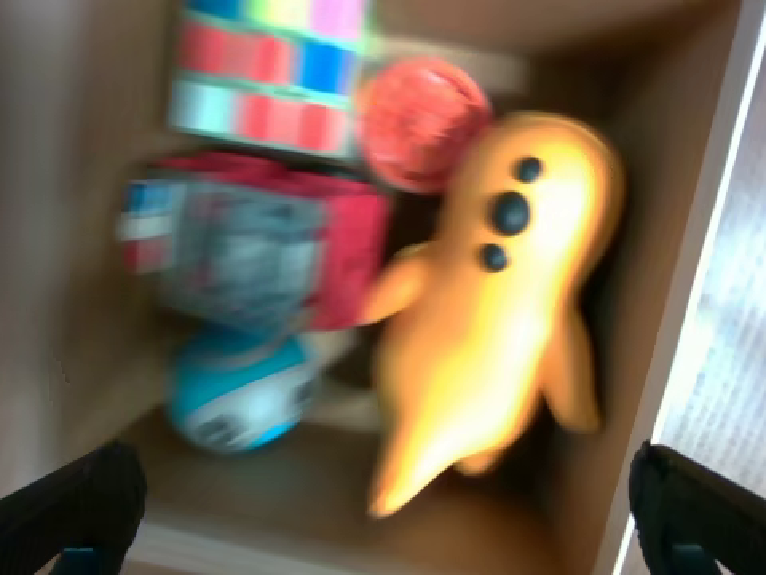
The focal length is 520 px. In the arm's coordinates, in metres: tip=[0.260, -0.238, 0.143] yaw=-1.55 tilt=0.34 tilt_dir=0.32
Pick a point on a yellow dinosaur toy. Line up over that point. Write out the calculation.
Yellow dinosaur toy: at (484, 344)
Where the gripper would land: (405, 347)
Error right in the picture ≈ 0.027 m
Error up in the picture ≈ 0.004 m
Picture right, in the arm's axes = (cos(yaw), sin(yaw)) = (cos(-1.55), sin(-1.55)) = (0.021, -1.000)
Picture up, in the arm's axes = (-sin(yaw), cos(yaw)) = (1.000, 0.021)
Move = error right × picture right + error up × picture up = 0.027 × (0.021, -1.000) + 0.004 × (1.000, 0.021) = (0.005, -0.027) m
Goal = tip + move = (0.260, -0.238) + (0.005, -0.027) = (0.265, -0.265) m
Length of the move = √(0.005² + (-0.027)²) = 0.027 m
Lined up before the move (within 0.02 m)? 0.027 ≥ 0.02, so no
